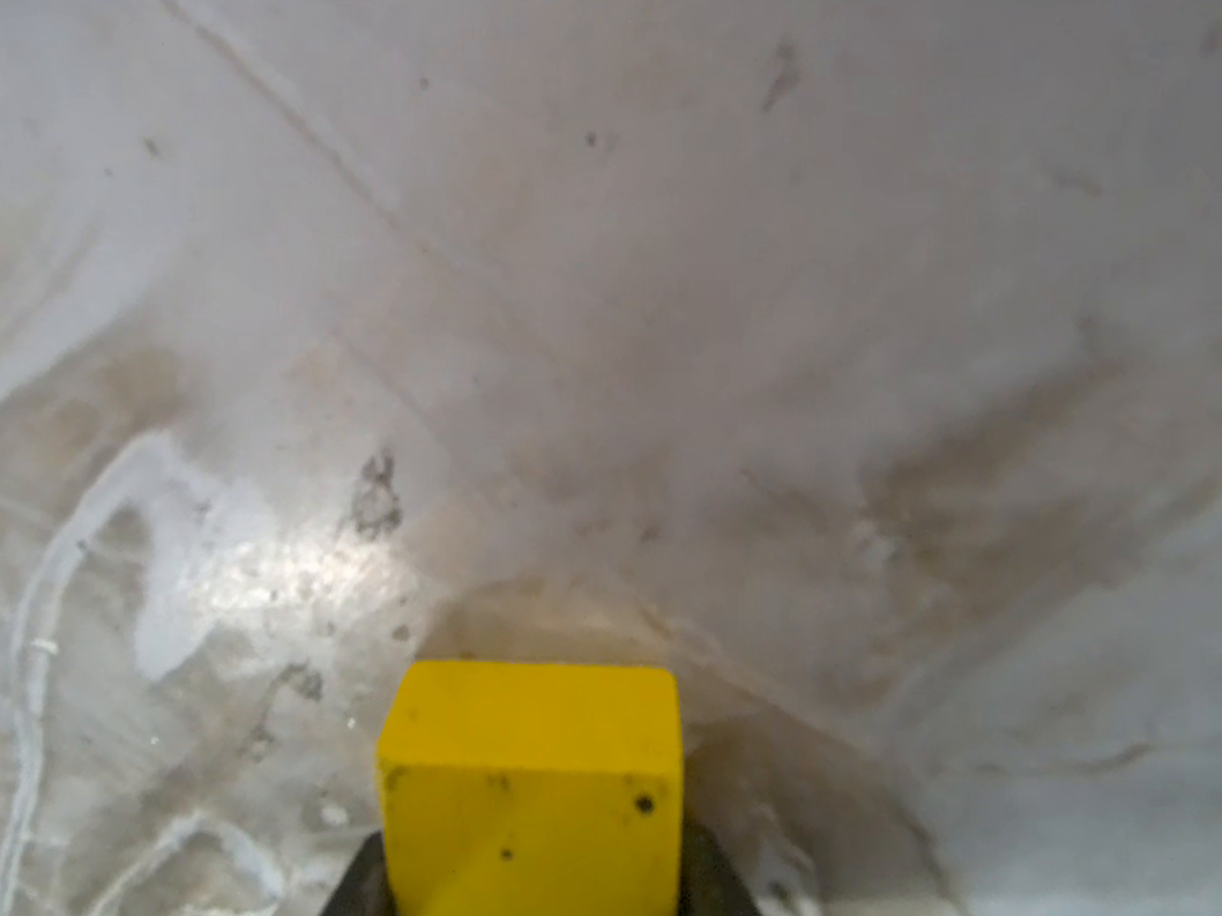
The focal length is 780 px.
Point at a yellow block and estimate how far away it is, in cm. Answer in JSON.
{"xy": [529, 758], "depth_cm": 7.5}
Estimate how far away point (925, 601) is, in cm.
8.0
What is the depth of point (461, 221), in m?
0.071
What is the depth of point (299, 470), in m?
0.082
